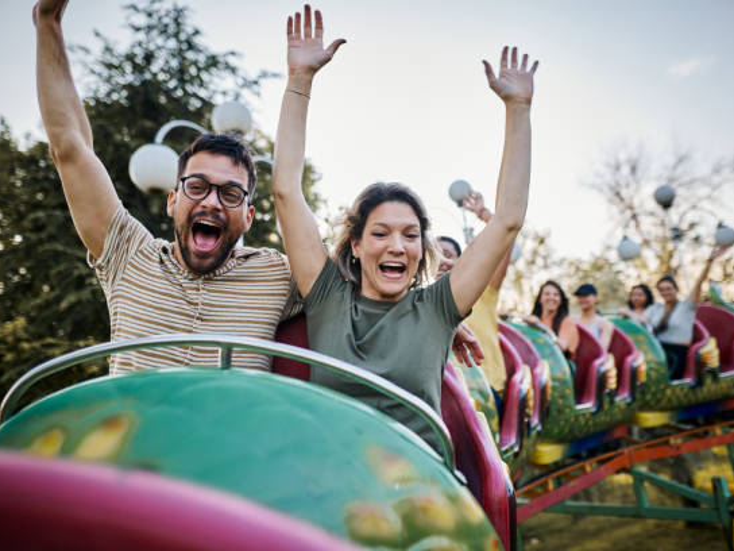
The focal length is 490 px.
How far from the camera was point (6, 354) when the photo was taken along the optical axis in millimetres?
6476

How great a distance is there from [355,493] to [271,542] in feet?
0.92

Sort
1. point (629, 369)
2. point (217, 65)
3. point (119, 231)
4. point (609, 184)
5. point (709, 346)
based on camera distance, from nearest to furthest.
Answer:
point (119, 231), point (629, 369), point (709, 346), point (217, 65), point (609, 184)

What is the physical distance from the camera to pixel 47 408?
61cm

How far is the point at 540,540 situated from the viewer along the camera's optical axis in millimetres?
4883

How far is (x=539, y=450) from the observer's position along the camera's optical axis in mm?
3212

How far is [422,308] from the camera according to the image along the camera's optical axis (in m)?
1.36

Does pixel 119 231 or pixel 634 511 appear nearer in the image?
pixel 119 231

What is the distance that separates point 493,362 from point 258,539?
2.46 m

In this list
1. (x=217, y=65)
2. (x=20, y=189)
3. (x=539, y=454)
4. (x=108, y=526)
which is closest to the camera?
(x=108, y=526)

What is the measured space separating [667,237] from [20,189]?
52.4 ft

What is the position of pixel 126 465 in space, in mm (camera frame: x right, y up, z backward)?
(-251, -198, -516)

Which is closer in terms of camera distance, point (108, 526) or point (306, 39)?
point (108, 526)

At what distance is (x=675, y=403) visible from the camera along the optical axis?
177 inches

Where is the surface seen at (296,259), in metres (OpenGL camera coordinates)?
(-0.20, 0.04, -1.42)

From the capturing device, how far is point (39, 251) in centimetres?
714

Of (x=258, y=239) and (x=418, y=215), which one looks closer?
(x=418, y=215)

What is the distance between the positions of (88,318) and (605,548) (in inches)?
271

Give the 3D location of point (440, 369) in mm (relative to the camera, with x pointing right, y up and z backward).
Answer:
(198, -253, -1310)

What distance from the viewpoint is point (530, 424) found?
268 centimetres

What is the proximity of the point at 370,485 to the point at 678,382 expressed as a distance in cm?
495

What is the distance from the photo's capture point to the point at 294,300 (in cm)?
153

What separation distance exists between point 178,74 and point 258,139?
170 centimetres
